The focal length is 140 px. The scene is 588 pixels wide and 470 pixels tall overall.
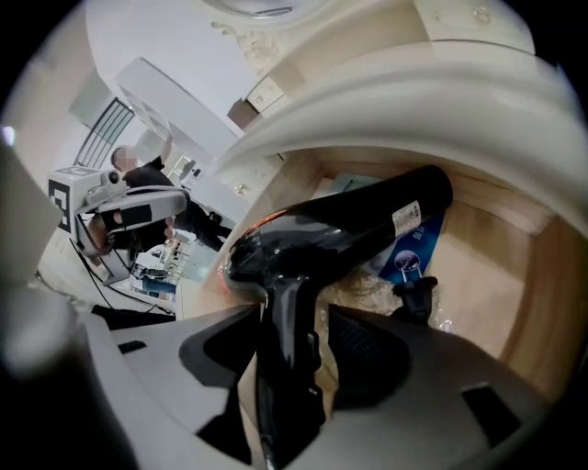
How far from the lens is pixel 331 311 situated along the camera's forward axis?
98 mm

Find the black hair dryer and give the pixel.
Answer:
(349,229)

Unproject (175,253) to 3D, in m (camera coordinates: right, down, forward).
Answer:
(-3.194, 0.430, 3.115)

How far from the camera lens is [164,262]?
2.856 metres

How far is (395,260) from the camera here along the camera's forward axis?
0.114m

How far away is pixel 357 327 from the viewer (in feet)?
0.235

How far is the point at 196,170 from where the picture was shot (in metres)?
1.876

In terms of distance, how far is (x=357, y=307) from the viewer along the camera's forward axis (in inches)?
4.72

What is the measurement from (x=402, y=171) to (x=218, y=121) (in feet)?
4.222

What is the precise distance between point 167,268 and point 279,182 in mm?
4364

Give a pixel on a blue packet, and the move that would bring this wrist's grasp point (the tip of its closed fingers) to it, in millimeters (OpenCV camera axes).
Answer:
(418, 247), offset (124, -44, -2)

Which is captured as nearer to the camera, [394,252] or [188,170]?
[394,252]

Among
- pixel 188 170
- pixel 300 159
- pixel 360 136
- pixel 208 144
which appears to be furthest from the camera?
pixel 188 170

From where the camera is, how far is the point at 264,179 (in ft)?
0.823

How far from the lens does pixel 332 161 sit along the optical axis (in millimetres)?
180

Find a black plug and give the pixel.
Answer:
(418, 296)

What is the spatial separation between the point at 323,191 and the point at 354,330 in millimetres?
188

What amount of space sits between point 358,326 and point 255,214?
157mm

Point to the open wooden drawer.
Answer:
(496, 247)

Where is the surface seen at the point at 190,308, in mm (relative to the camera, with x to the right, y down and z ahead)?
(-127, 88, 138)

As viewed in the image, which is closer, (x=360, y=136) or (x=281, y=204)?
(x=360, y=136)
